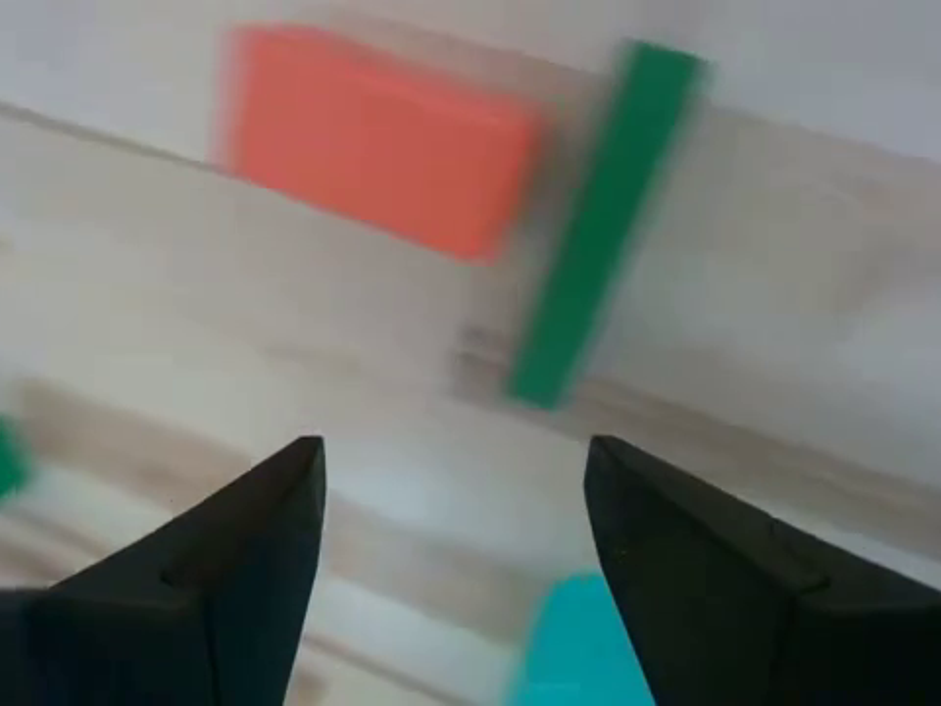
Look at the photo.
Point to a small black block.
I'd need a view that shows the small black block, and this one doesn't.
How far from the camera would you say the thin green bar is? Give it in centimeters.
12.0 cm
